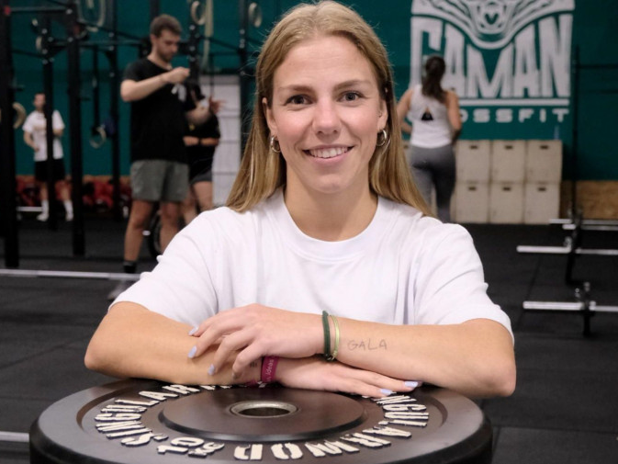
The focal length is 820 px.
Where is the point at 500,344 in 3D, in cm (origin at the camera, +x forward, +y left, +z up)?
(105, -24, -14)

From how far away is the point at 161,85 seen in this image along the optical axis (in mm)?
4021

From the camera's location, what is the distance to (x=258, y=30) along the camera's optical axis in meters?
10.4

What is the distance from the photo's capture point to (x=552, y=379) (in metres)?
2.85

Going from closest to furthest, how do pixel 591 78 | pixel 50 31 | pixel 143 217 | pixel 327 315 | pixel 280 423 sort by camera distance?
pixel 280 423 → pixel 327 315 → pixel 143 217 → pixel 50 31 → pixel 591 78

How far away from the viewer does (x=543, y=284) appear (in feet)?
16.4

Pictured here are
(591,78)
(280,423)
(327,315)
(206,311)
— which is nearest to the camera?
(280,423)

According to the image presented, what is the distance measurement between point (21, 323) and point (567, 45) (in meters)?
7.62

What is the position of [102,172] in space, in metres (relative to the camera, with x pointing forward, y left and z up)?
(10.63, 2.71, 0.78)

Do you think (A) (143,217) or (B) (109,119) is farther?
(B) (109,119)

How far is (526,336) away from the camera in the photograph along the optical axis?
3535mm

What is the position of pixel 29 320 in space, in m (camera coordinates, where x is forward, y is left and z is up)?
(3.77, 1.30, -0.41)

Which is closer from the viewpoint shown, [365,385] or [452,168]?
[365,385]

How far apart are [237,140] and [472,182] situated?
3000 mm

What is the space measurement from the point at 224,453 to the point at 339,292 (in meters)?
0.51

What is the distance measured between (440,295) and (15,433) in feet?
4.52

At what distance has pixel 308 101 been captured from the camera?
1.15 meters

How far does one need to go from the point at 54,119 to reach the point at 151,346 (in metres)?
8.20

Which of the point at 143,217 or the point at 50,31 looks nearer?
the point at 143,217

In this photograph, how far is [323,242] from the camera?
1252 mm

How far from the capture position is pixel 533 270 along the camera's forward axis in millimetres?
5636

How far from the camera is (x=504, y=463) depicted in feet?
6.62

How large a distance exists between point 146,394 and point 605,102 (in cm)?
937
